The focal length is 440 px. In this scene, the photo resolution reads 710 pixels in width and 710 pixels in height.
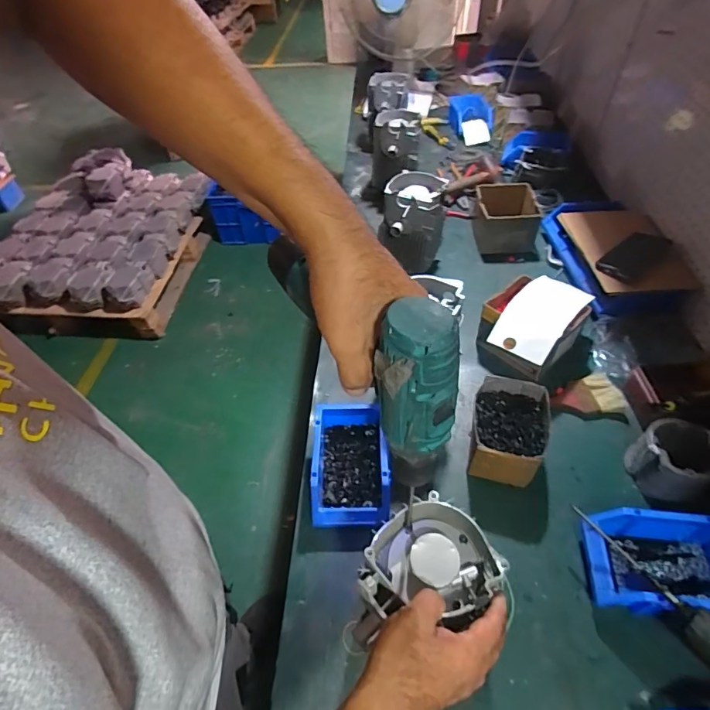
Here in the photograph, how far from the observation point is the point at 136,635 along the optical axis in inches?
9.69

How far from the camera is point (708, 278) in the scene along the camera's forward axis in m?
0.828

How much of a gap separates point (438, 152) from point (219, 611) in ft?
4.668

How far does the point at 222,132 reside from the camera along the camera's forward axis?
0.264m

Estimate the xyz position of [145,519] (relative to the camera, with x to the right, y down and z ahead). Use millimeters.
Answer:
(-135, 106, 285)

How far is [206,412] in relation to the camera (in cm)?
166.9

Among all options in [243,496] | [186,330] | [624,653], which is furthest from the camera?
[186,330]

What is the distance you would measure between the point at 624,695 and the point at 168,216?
2316mm

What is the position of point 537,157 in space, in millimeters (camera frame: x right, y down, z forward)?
(509, -552, 1241)

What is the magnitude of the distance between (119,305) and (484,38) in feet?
6.494

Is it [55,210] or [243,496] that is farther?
[55,210]

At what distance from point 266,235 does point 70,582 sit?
86.96 inches

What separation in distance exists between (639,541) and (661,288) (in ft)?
1.621

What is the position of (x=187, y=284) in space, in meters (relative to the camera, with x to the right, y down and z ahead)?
(-0.807, -0.341, 2.140)

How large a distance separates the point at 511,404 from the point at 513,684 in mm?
383

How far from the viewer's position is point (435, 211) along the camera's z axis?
0.930m

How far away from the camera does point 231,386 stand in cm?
175.2

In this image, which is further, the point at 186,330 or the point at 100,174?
the point at 100,174

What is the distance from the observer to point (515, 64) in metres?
1.481

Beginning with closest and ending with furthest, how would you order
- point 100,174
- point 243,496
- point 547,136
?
point 547,136 < point 243,496 < point 100,174

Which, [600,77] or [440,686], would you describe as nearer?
[440,686]

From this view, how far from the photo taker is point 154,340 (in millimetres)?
1927

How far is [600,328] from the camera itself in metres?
0.895
